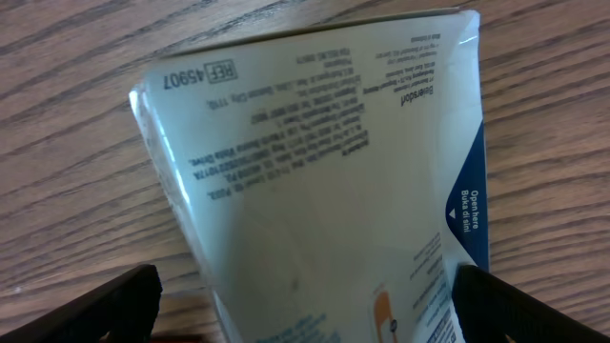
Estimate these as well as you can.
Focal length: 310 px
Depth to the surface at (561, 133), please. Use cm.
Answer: 11.3 centimeters
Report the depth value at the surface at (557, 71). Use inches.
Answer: 4.2 inches
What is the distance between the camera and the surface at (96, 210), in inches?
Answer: 4.7 inches
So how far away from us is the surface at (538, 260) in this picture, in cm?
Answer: 12.9 centimeters
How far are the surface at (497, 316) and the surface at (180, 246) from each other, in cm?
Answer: 10.9 centimeters
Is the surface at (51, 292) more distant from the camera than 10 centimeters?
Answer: yes
